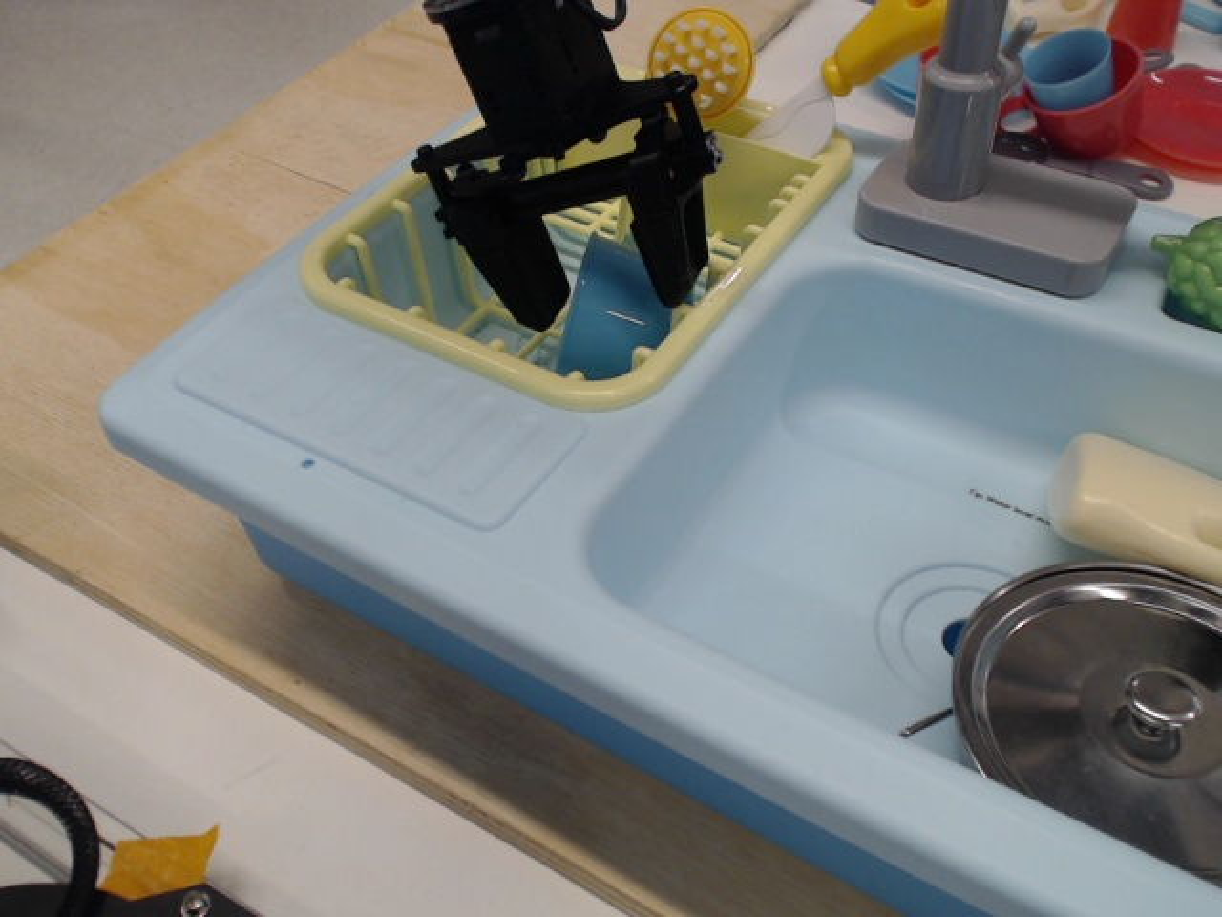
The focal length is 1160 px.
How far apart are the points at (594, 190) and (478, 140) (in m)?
0.04
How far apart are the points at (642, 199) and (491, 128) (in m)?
0.05
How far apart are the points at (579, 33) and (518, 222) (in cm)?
6.7
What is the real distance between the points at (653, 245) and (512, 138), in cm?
5.5
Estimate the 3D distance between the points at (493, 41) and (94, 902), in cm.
25.2
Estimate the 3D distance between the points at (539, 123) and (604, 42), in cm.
4.4
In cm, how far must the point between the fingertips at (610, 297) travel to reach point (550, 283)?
2.8
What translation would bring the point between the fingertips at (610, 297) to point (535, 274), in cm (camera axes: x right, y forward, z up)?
-2.6, 0.8, 0.9
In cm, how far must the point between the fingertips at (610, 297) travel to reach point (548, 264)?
3.0
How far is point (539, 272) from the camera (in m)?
0.41
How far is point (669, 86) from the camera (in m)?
0.35
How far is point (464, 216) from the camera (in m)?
0.38
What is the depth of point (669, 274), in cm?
36.9
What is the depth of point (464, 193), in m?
0.39
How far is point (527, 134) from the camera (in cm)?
36.0
